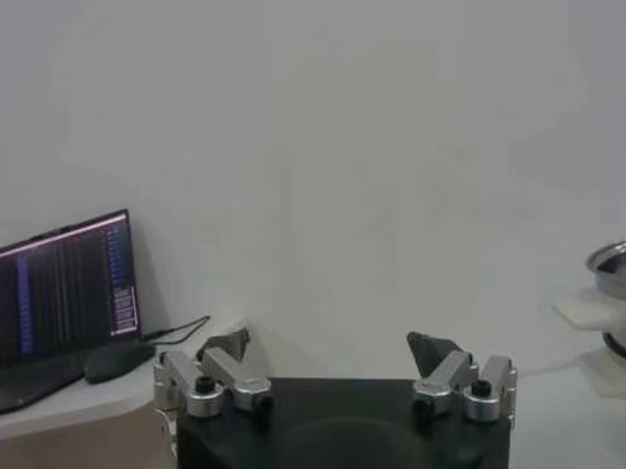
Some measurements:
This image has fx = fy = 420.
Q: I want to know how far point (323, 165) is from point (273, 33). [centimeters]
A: 24.0 cm
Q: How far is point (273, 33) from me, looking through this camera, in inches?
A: Point (273, 33) sits about 28.2 in away.
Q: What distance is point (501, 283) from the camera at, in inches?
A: The camera is 26.4 in from point (501, 283).
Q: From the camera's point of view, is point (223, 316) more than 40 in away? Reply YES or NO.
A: NO
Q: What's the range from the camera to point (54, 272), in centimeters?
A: Somewhere near 81.4 cm.
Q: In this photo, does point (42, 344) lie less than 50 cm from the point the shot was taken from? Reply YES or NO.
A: NO
